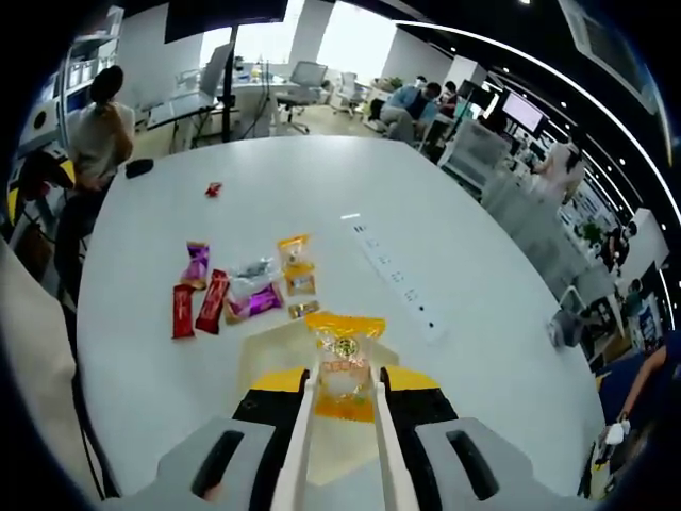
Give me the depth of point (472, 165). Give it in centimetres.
154.5 cm

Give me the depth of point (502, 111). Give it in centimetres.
154.3 cm

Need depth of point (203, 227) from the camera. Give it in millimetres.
353 mm

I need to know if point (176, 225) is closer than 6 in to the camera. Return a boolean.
false

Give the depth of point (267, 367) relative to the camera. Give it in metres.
0.243 m

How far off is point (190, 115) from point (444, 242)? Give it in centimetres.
88.5 cm

